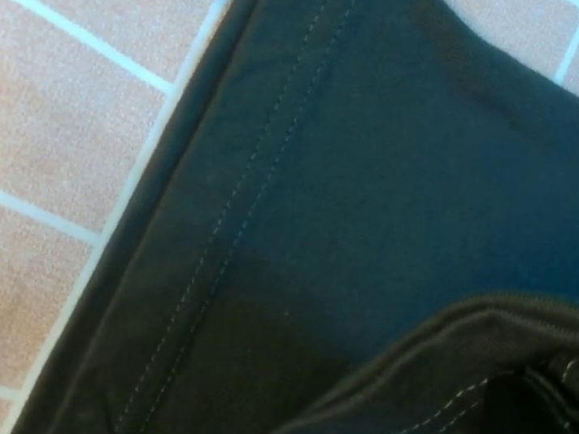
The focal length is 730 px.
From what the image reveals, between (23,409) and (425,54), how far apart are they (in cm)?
13.2

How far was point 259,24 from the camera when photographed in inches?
7.05

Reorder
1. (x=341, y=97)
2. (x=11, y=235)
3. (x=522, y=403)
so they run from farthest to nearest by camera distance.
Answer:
(x=341, y=97) > (x=11, y=235) > (x=522, y=403)

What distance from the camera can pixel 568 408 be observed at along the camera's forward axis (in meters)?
0.104

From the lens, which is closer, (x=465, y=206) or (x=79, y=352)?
(x=79, y=352)

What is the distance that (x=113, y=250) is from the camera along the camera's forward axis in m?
0.171

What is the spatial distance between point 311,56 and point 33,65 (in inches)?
2.57

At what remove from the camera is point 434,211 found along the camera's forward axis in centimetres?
20.2

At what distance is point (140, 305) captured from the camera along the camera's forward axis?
0.172 meters

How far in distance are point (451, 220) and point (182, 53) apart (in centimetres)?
8.5

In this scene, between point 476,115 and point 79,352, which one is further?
point 476,115

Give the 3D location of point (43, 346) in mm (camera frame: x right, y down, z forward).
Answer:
(-56, 30, 166)

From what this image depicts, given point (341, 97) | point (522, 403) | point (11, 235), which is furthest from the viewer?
point (341, 97)

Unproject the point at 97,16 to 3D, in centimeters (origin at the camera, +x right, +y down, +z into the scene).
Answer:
(-4.3, -4.5, 16.7)

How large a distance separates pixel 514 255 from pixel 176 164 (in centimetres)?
10.1

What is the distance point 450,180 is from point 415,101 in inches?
0.97

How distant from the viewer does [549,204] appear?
0.216 metres

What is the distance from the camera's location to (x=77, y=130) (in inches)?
6.54

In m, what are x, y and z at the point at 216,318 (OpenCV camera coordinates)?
(-0.018, 0.025, 0.180)

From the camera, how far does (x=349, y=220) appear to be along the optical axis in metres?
0.192

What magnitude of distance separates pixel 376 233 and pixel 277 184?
0.031 metres

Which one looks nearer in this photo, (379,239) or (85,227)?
(85,227)

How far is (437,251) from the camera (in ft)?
0.665
